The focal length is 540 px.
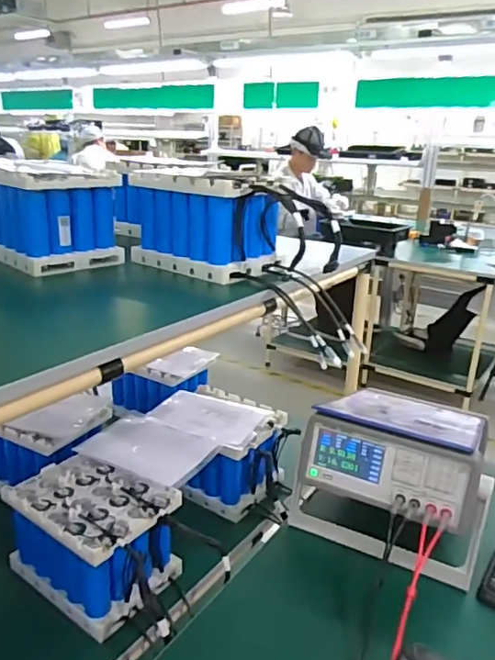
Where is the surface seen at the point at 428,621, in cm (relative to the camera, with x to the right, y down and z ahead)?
(22.1, 35.7, 66.1)

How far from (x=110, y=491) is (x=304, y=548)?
0.323 metres

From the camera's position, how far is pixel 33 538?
0.841 metres

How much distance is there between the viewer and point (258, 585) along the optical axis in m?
0.740

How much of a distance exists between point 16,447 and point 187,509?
1.161ft

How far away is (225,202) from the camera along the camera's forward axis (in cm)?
85.7

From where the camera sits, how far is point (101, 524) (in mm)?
804

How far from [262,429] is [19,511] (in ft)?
1.503

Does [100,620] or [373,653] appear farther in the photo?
[100,620]

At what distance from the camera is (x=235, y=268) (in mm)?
894

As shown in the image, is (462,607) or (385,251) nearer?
(462,607)

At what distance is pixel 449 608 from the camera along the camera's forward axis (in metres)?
0.696

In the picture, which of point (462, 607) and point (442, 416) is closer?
point (462, 607)

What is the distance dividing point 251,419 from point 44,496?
408 millimetres

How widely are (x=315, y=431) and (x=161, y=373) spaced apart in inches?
22.92

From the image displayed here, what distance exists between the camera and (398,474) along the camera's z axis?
0.725 meters

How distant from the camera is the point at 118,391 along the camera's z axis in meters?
1.379

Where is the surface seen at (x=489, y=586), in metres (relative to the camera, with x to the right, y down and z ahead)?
(0.321, 0.341, 0.720)

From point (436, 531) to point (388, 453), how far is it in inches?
4.73

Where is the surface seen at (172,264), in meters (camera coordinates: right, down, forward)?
(-0.133, -0.115, 0.950)

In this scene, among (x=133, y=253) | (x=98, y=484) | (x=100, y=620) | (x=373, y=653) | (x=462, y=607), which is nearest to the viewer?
(x=373, y=653)

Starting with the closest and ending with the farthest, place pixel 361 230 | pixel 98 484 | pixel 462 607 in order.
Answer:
pixel 462 607 < pixel 98 484 < pixel 361 230

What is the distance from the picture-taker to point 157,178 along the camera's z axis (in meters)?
0.910
